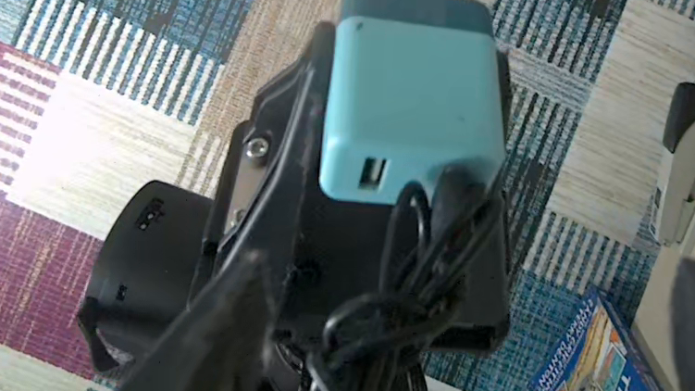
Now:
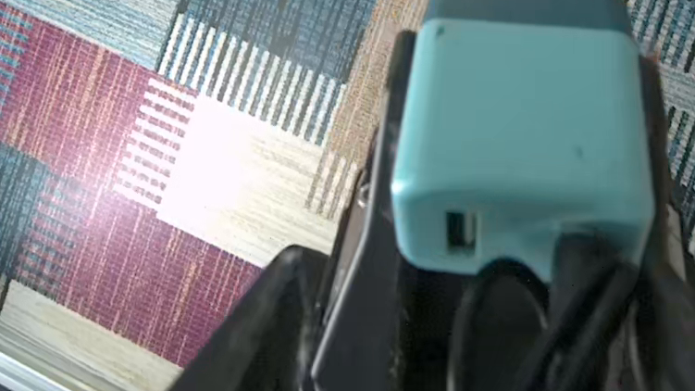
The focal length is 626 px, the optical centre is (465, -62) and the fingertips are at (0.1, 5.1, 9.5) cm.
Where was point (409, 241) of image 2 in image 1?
[331, 180]
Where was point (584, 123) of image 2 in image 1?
[463, 100]
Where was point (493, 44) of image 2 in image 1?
[401, 39]
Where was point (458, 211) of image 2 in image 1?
[372, 157]
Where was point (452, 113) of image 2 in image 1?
[372, 87]
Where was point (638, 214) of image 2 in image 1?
[494, 156]
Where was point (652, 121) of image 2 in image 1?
[504, 103]
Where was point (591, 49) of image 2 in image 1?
[468, 46]
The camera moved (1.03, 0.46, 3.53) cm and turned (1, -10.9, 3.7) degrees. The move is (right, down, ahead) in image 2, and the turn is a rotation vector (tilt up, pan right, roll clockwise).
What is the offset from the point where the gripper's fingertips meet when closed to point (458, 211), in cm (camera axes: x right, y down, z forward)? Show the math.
Same point in image 1: (372, 157)
Lens distortion: small
Corrected for the turn = (372, 157) rotated by (-1, 10.9, -3.7) degrees = (506, 169)
Disparity in x = 506 − 458 = 48 px
Pixels from centre = 506 − 465 = 41 px
Depth = (focal length × move right − pixels from centre × move ahead) / disparity = (626 × 1.03 − 41 × 3.53) / 48 = (644.78 − 144.73) / 48 = 500.05 / 48 = 10.4 cm
Right of the camera ≈ -0.1 cm
Down from the camera ≈ 4.2 cm
Offset = (right, down, depth) − fingertips = (-0.1, 4.2, 10.4) − (0.1, 5.1, 9.5) = (-0.2, -0.9, 0.9) cm
Between the fingers? maybe
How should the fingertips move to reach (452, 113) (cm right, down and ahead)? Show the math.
Same point in image 1: (372, 87)
Lens distortion: small
Corrected for the turn = (372, 87) rotated by (-1, 10.9, -3.7) degrees = (502, 99)
Disparity in x = 502 − 452 = 50 px
Pixels from centre = 502 − 465 = 37 px
Depth = (focal length × move right − pixels from centre × move ahead) / disparity = (626 × 1.03 − 37 × 3.53) / 50 = (644.78 − 130.61) / 50 = 514.17 / 50 = 10.3 cm
Right of the camera ≈ -0.2 cm
Down from the camera ≈ 2.7 cm
Offset = (right, down, depth) − fingertips = (-0.2, 2.7, 10.3) − (0.1, 5.1, 9.5) = (-0.3, -2.4, 0.8) cm
Between the fingers? no
